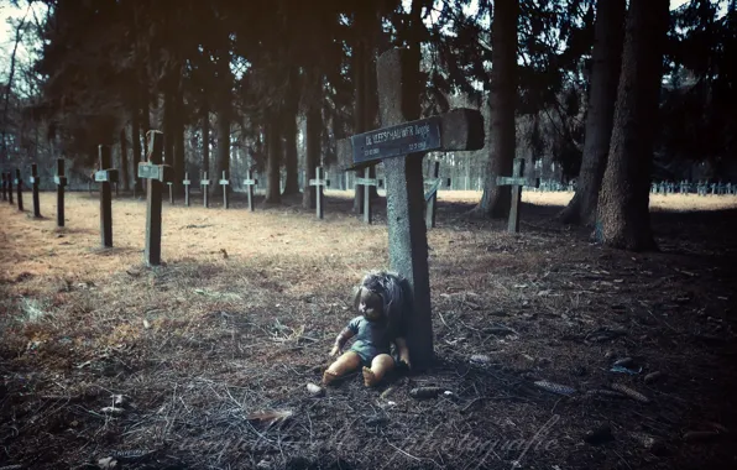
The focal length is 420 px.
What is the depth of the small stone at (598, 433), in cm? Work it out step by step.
Endpoints: (584, 440), (611, 430)
Real span: about 15.2 cm
Span in the image = sqrt((611 - 584)^2 + (440 - 430)^2) = 29 px
Depth = focal length * real span / span in the image = 420 * 15.2 / 29 = 220.1 cm
